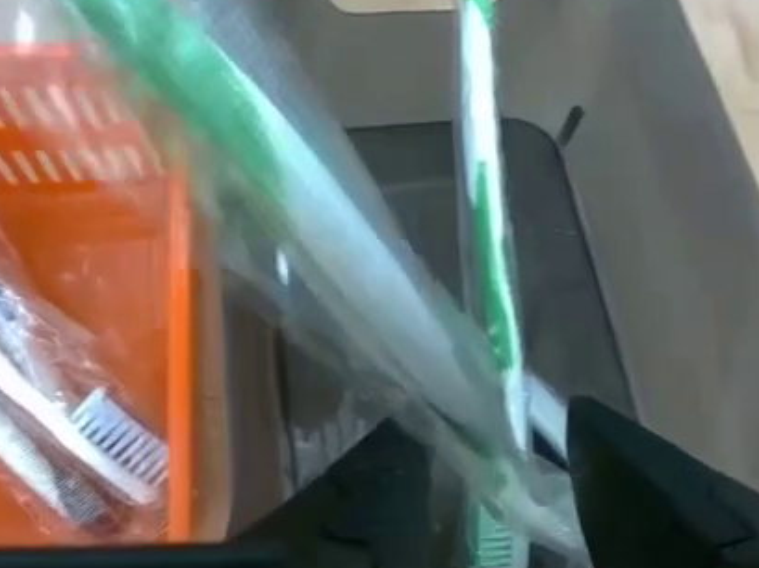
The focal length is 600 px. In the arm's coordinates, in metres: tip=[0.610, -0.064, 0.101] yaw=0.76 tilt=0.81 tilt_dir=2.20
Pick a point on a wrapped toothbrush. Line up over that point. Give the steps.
Wrapped toothbrush: pixel (49, 409)
Where the gripper would land: (440, 492)
Error right in the picture ≈ -0.105 m
Error up in the picture ≈ 0.014 m
Picture right, in the arm's axes = (cos(yaw), sin(yaw)) = (cos(0.76), sin(0.76)) = (0.725, 0.689)
Picture up, in the arm's axes = (-sin(yaw), cos(yaw)) = (-0.689, 0.725)
Move = error right * picture right + error up * picture up = -0.105 * (0.725, 0.689) + 0.014 * (-0.689, 0.725) = (-0.086, -0.062) m
New position = tip + move = (0.610, -0.064) + (-0.086, -0.062) = (0.524, -0.126) m
Distance to move = sqrt((-0.086)^2 + (-0.062)^2) = 0.106 m
Already lined up (within 0.02 m)? 0.106 >= 0.02, so no
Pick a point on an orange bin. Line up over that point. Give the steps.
Orange bin: pixel (186, 325)
Where the gripper would land: (440, 492)
Error right in the picture ≈ -0.067 m
Error up in the picture ≈ 0.028 m
Picture right, in the arm's axes = (cos(yaw), sin(yaw)) = (cos(0.76), sin(0.76)) = (0.725, 0.689)
Picture up, in the arm's axes = (-sin(yaw), cos(yaw)) = (-0.689, 0.725)
Move = error right * picture right + error up * picture up = -0.067 * (0.725, 0.689) + 0.028 * (-0.689, 0.725) = (-0.068, -0.026) m
New position = tip + move = (0.610, -0.064) + (-0.068, -0.026) = (0.542, -0.090) m
Distance to move = sqrt((-0.068)^2 + (-0.026)^2) = 0.073 m
Already lined up (within 0.02 m)? 0.073 >= 0.02, so no
